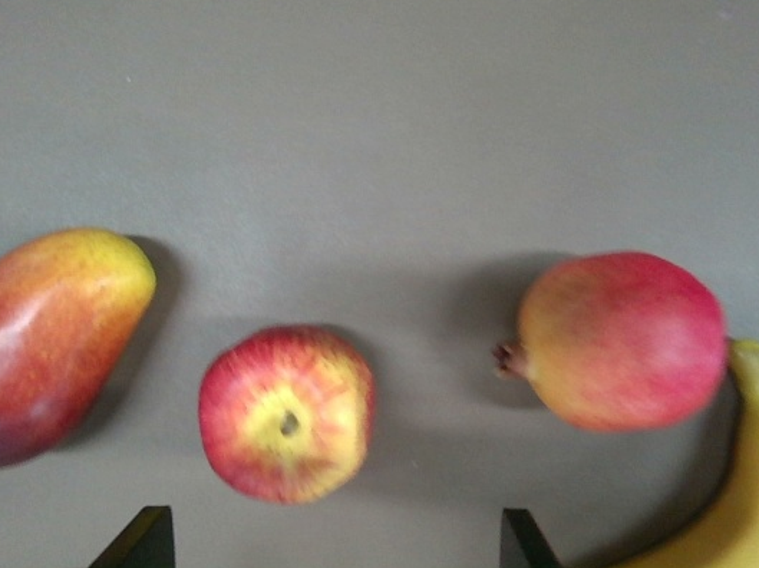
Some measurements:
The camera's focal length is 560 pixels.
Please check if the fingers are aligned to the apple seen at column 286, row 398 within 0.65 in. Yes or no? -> No
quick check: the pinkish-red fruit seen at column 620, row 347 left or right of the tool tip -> The answer is right.
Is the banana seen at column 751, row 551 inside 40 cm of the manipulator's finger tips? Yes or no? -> Yes
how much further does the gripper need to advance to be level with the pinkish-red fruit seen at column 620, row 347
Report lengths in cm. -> Roughly 3.9 cm.
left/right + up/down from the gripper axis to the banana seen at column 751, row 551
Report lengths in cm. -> Move the gripper 17.6 cm right and 4.2 cm down.
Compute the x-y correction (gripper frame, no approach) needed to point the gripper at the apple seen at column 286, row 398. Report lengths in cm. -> In gripper coordinates, pointing the fingers straight at the apple seen at column 286, row 398 calls for a shift of 2.2 cm left and 3.2 cm up.
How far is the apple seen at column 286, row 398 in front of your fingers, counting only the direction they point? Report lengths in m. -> Around 0.047 m to go.
